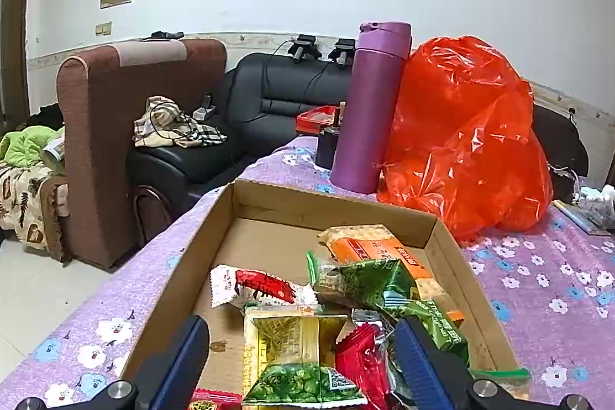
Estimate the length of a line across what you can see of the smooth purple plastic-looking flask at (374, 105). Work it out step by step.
Physical span ≈ 6.1 cm
Edge pixels: (346, 100), (395, 110)
Span in pixels = √((395 - 346)² + (110 - 100)²) = 50 px
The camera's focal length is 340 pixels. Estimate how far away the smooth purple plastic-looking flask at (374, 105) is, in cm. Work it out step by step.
Depth = focal length × physical span / span in pixels = 340 × 6.1 / 50 = 41.5 cm
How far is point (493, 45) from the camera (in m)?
1.353
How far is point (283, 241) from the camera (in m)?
0.303
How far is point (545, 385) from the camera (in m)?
0.185
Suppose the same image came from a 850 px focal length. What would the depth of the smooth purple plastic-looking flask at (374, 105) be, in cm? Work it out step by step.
Depth = focal length × physical span / span in pixels = 850 × 6.1 / 50 = 103.7 cm
